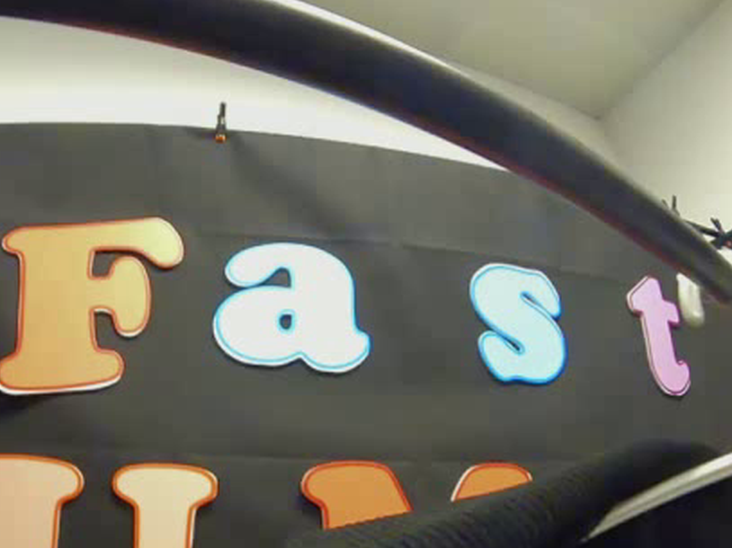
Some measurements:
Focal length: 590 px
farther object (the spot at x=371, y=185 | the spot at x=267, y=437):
spot at x=371, y=185
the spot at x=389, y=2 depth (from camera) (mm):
1887
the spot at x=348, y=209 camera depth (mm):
1000
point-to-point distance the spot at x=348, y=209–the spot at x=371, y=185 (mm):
89
